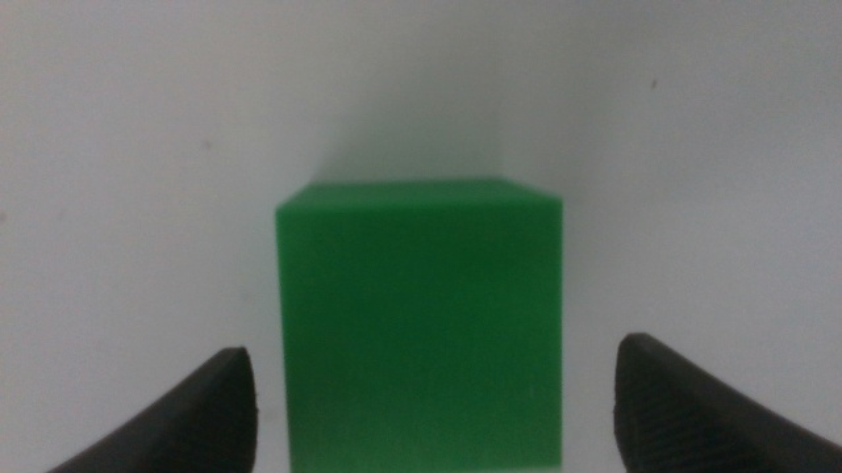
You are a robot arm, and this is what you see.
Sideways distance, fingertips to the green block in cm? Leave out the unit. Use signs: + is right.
-0.5
